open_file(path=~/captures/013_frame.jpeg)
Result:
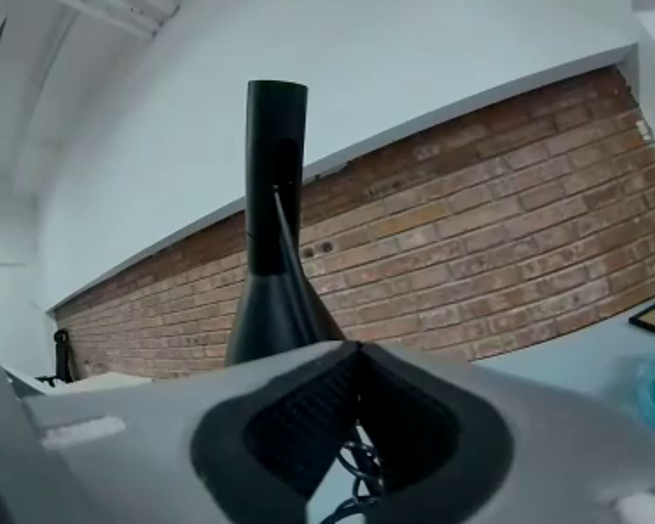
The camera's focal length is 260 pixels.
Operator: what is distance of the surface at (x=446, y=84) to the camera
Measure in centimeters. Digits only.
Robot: 50.7
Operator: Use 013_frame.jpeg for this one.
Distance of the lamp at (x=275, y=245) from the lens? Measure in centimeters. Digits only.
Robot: 20.5
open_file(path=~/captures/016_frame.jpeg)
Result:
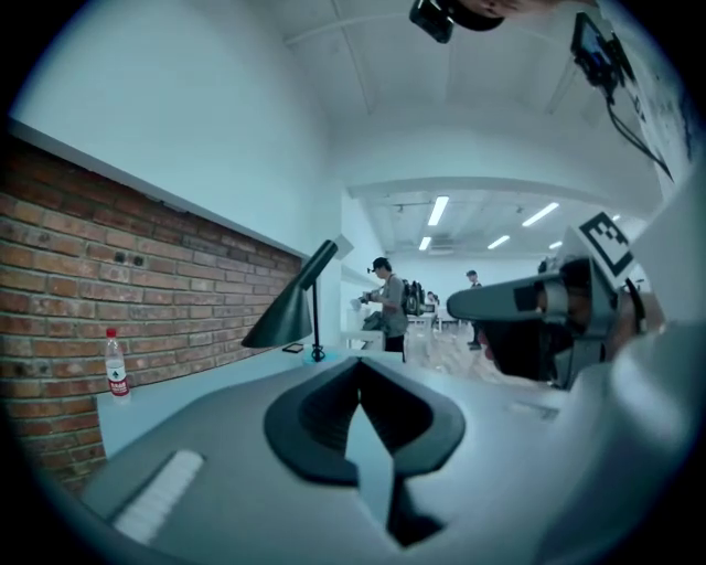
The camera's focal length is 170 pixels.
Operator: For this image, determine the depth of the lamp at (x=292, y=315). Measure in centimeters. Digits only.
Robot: 32.3
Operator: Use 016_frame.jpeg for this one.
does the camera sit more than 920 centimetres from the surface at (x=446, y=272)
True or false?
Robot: False.
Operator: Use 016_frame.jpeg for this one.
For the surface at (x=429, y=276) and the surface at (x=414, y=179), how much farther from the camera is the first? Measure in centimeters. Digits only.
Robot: 347.7
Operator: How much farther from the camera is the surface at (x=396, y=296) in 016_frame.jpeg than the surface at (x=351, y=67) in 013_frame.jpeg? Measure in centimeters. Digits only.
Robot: 93.2
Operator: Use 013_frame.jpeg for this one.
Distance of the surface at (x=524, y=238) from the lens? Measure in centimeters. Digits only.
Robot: 57.6
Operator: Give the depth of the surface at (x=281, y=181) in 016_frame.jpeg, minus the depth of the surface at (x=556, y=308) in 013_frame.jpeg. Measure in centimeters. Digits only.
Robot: 31.6
